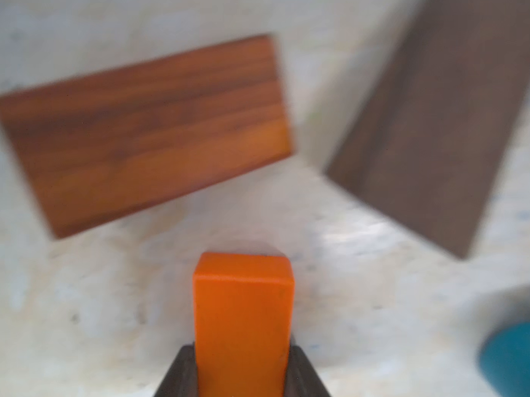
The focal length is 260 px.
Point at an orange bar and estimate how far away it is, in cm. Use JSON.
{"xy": [243, 285], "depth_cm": 7.0}
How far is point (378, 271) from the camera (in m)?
0.08
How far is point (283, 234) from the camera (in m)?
0.08
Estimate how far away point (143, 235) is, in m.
0.08
